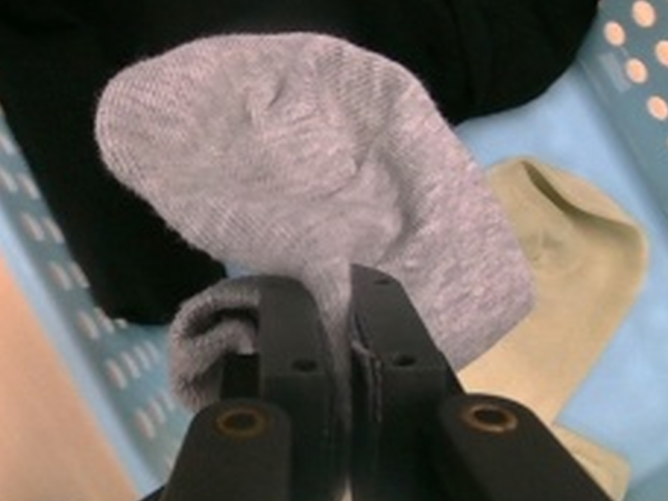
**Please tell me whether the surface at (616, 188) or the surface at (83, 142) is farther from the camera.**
the surface at (616, 188)

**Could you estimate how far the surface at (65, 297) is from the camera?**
Around 15.8 cm.

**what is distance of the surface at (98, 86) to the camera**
Roughly 21.2 cm from the viewpoint.

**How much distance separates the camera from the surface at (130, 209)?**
Roughly 20.1 cm from the viewpoint.

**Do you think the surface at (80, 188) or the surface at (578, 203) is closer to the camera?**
The nearer one is the surface at (80, 188).

